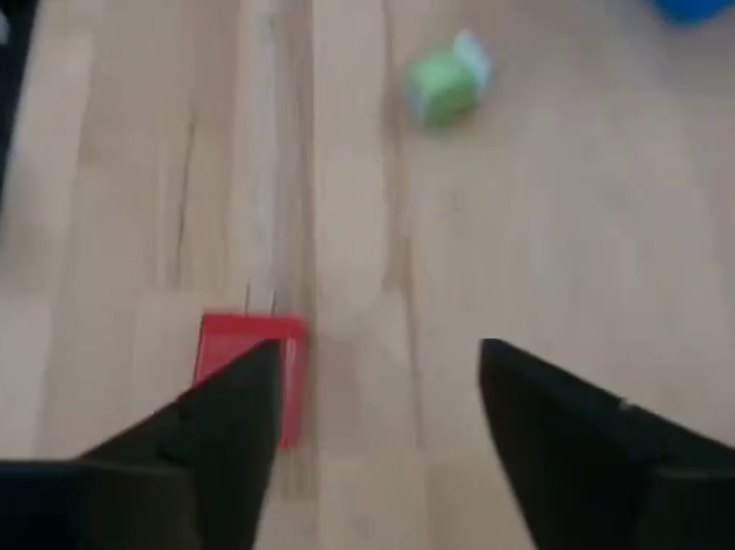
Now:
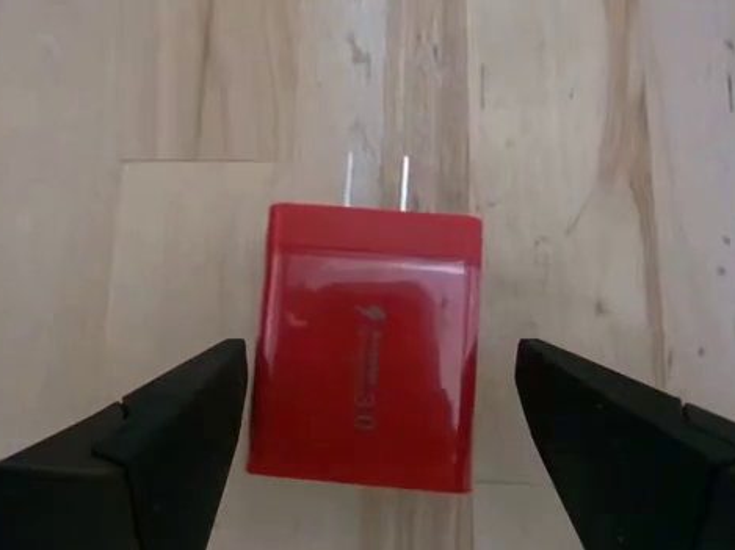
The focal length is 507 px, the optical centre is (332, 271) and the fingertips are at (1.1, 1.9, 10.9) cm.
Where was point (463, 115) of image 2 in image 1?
[312, 260]
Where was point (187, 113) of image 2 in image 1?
[171, 263]
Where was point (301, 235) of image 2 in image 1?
[216, 326]
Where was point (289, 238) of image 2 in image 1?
[210, 328]
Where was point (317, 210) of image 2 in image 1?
[223, 315]
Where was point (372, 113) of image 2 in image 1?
[265, 262]
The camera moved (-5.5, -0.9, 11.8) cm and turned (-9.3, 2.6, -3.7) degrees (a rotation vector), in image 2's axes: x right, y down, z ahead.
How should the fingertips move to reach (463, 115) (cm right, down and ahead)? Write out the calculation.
Match in image 1: (312, 260)
Lens distortion: small
Corrected for the turn = (312, 260) rotated by (9.3, -2.6, 3.7) degrees = (292, 174)
Parallax in x = 292 − 463 = -171 px
Pixels from centre = 292 − 332 = -40 px
Depth = (focal length × move right − pixels from centre × move ahead) ÷ parallax = (507 × (-5.5) − (-40) × 11.8) ÷ (-171) = (-2788.5 − (-472)) ÷ (-171) = -2316.5 ÷ (-171) = 13.5 cm
Right of the camera = (x − centre x) × depth ÷ focal length = (463 − 332) × 13.5 ÷ 507 = 3.5 cm
Down from the camera = (y − centre y) × depth ÷ focal length = (115 − 271) × 13.5 ÷ 507 = -4.2 cm
Offset = (right, down, depth) − fingertips = (3.5, -4.2, 13.5) − (1.1, 1.9, 10.9) = (2.4, -6.1, 2.6) cm
Between the fingers? no
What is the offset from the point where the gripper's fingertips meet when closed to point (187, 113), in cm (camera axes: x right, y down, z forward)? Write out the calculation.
Match in image 1: (171, 263)
Lens distortion: small
Corrected for the turn = (171, 263) rotated by (9.3, -2.6, 3.7) degrees = (146, 167)
Parallax in y = 167 − 113 = 54 px
Pixels from centre = 167 − 271 = -104 px
Depth = (focal length × move down − pixels from centre × move ahead) ÷ parallax = (507 × (-0.9) − (-104) × 11.8) ÷ 54 = (-456.3 − (-1227.2)) ÷ 54 = 770.9 ÷ 54 = 14.3 cm
Right of the camera = (x − centre x) × depth ÷ focal length = (187 − 332) × 14.3 ÷ 507 = -4.1 cm
Down from the camera = (y − centre y) × depth ÷ focal length = (113 − 271) × 14.3 ÷ 507 = -4.5 cm
Offset = (right, down, depth) − fingertips = (-4.1, -4.5, 14.3) − (1.1, 1.9, 10.9) = (-5.2, -6.4, 3.4) cm
Between the fingers? no
